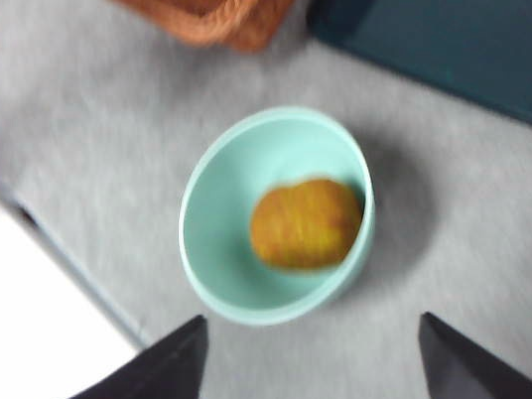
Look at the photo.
<question>what is distance of the bowl seen at (x=209, y=242) to the camera</question>
<answer>about 281 millimetres</answer>
<question>Left or right of the claw is the bowl seen at (x=209, y=242)?</question>
<answer>left</answer>
<question>I need the approach-axis distance from the fingertips to the yellowish fruit seen at (x=306, y=223).</question>
<answer>about 123 millimetres</answer>
<question>If I wanted my jaws lined up with the yellowish fruit seen at (x=306, y=223), how far would I slide sideways?</question>
<answer>4 millimetres left</answer>
